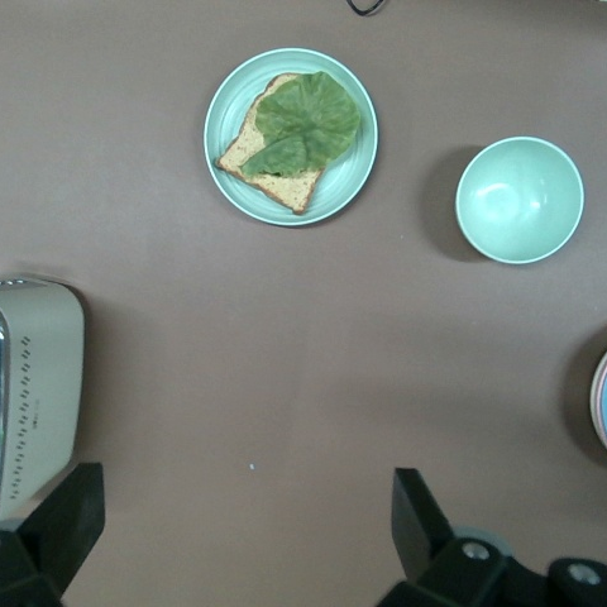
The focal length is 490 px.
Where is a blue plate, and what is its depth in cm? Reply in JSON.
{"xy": [344, 177], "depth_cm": 57.0}
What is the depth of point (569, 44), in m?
0.553
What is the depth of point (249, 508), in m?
0.624
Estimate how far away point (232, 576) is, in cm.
63.3
